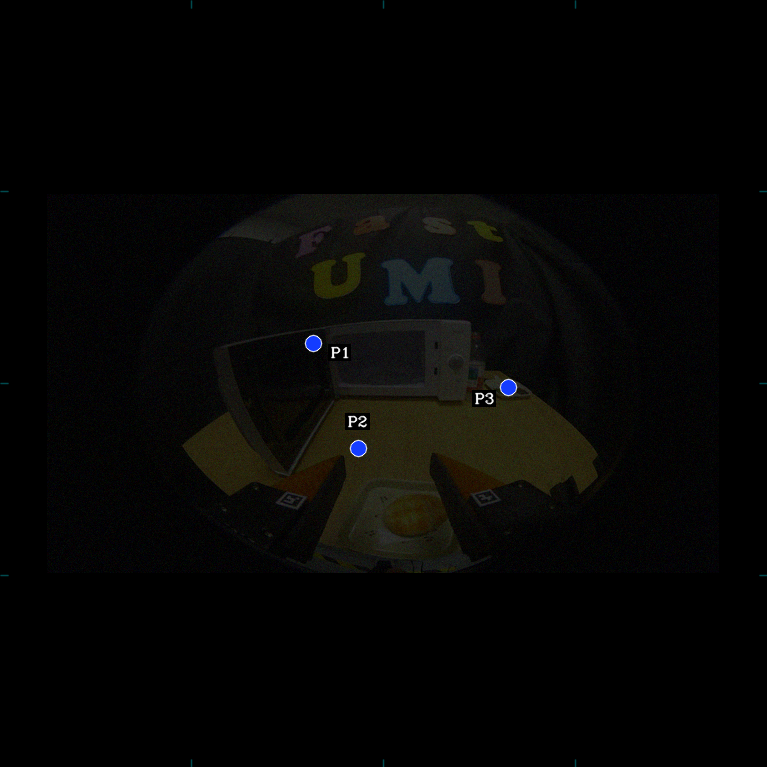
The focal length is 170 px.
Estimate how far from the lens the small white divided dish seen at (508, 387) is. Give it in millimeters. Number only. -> 498
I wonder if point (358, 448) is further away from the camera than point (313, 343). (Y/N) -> N.
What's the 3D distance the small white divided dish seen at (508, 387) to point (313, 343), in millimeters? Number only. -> 619
